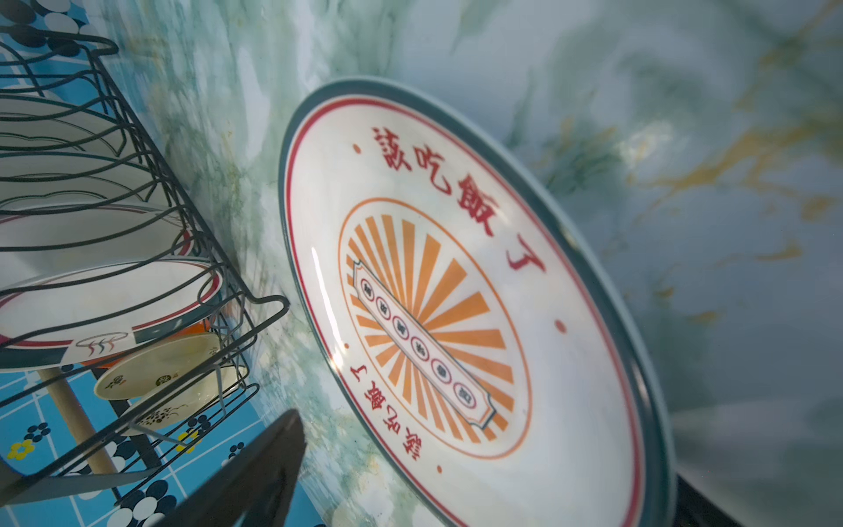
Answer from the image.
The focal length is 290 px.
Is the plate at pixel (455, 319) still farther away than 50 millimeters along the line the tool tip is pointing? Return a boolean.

false

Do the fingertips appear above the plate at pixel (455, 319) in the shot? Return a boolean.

false

